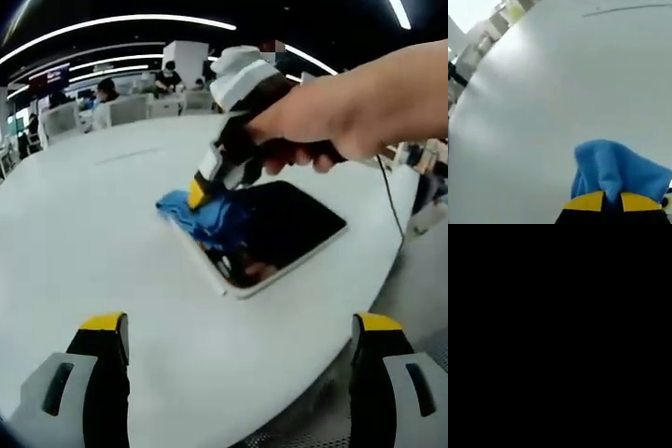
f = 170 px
is point (562, 57) further away than 13 cm from cam
Write 1 for yes and 0 for no.
Answer:
1
The cloth at (619, 171) to point (478, 185), how far? Answer in a sentence.
Answer:
The Euclidean distance from the cloth at (619, 171) to point (478, 185) measures 23.8 cm.
Is the cloth at (619, 171) nearer to the camera than point (575, 33), or the other way round? Answer in a sentence.
Answer:
Out of point (575, 33) and the cloth at (619, 171), closest to the camera is the cloth at (619, 171).
Report the point-to-point distance between point (575, 33) and point (637, 95). Answer in a sentence.
Answer:
Measured point to point, point (575, 33) and point (637, 95) are 21.5 cm apart.
How much farther than point (654, 84) is point (478, 185) from the camera? Answer in a sentence.
Answer:
With point (654, 84) set to zero depth, point (478, 185) sits at 7.7 cm.
Which is farther from the spot the photo was taken from, point (578, 192) or point (637, 95)? Answer in a sentence.
Answer:
Of point (578, 192) and point (637, 95), the one with the larger depth is point (637, 95).
How far back from the lens is point (593, 192)? Answer in a sentence.
Answer:
Point (593, 192) sits 10.0 cm from the camera.
Tell me the distance between point (654, 84) and point (578, 192). Answer in a sentence.
Answer:
The estimated distance from point (578, 192) to point (654, 84) is 13.7 cm.
